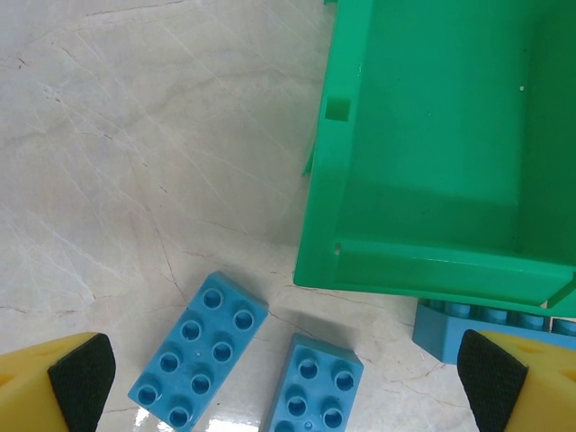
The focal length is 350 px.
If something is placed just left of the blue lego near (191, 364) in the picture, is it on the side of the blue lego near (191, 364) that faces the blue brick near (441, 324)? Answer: No.
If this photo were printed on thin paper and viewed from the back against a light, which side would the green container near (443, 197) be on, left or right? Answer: Left.
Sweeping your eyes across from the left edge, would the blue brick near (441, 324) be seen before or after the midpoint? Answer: After.
